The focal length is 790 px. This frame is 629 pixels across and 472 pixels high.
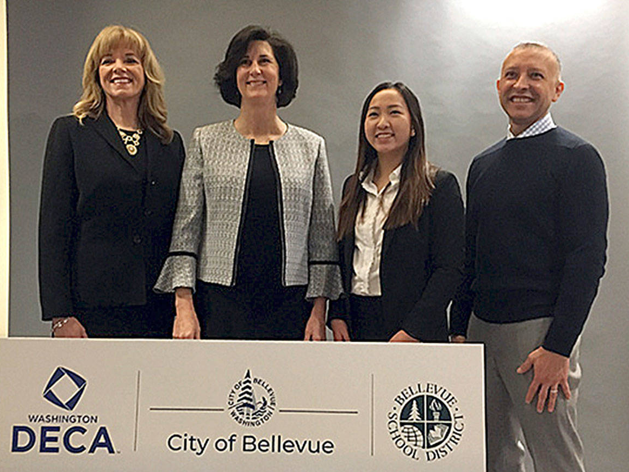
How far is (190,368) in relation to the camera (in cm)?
225

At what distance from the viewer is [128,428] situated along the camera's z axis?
86.9 inches

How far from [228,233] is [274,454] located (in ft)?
2.58

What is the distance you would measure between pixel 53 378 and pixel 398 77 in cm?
172

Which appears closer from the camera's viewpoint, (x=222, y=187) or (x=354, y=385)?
(x=354, y=385)

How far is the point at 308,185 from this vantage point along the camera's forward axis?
8.96 ft

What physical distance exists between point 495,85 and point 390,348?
1316mm

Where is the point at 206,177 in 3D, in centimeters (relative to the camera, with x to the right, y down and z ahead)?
(-37, -20, 270)

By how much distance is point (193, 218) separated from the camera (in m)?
2.69

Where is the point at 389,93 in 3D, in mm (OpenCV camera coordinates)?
(269, -509, 2827)

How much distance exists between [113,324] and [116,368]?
1.54ft

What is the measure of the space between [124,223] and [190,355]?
631 millimetres

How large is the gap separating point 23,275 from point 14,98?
0.70 metres

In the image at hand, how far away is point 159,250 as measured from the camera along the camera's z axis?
2.73 metres

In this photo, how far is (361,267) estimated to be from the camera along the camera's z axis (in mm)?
2735

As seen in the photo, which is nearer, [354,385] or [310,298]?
[354,385]

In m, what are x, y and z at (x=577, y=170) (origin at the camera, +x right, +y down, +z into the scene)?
(0.88, -0.22, 2.65)

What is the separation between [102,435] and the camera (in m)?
2.20

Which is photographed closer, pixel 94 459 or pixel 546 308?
pixel 94 459

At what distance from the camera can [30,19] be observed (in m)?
3.12

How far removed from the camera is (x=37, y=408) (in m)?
2.21
